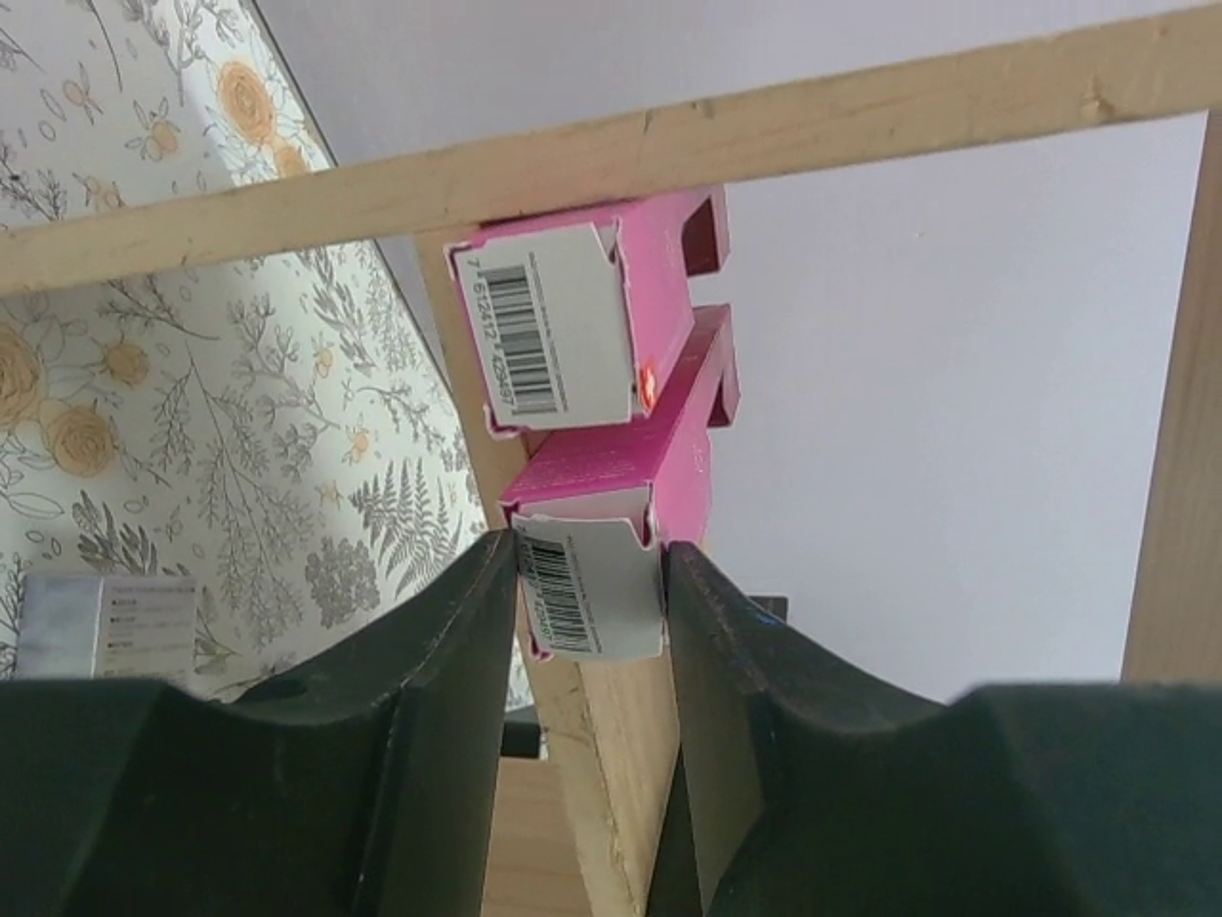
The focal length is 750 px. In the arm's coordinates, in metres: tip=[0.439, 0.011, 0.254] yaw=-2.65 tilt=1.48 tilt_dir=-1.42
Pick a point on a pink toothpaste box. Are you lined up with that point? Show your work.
Pink toothpaste box: at (604, 495)
Spot straight below the gripper: left of the image
Error right in the image ≈ -0.018 m, ignoring height (the point only appears right of the landing spot because of the viewpoint)
Error up in the image ≈ 0.006 m
Image right, in the arm's axes = (cos(yaw), sin(yaw)) = (cos(-2.65), sin(-2.65)) = (-0.882, -0.472)
Image up, in the arm's axes = (-sin(yaw), cos(yaw)) = (0.472, -0.882)
Move = error right · image right + error up · image up = -0.018 · (-0.882, -0.472) + 0.006 · (0.472, -0.882) = (0.019, 0.003) m
Target = tip + move = (0.439, 0.011) + (0.019, 0.003) = (0.458, 0.014) m
Distance to move = √(0.019² + 0.003²) = 0.019 m
Lined up (within 0.02 m)? 0.019 < 0.02, so yes
